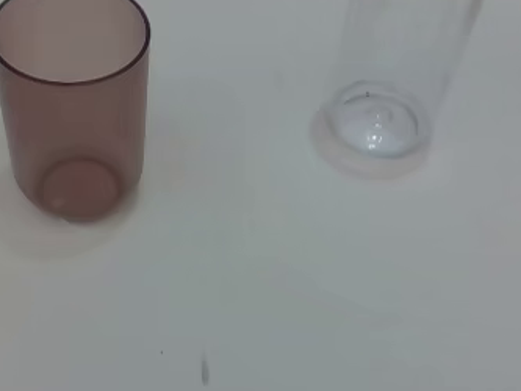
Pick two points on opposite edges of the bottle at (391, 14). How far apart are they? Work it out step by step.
Physical size ≈ 6.0 cm
Endpoints: (349, 6), (470, 31)
Size in the image = √((470 - 349)² + (31 - 6)²) = 124 px
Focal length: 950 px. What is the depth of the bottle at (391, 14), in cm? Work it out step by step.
Distance = focal length · physical size / size in the image = 950 · 6.0 / 124 = 46.0 cm
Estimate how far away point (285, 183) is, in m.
0.500
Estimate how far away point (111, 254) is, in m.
0.462
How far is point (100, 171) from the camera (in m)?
0.449
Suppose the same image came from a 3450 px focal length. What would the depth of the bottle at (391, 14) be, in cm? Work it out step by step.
Distance = focal length · physical size / size in the image = 3450 · 6.0 / 124 = 166.9 cm
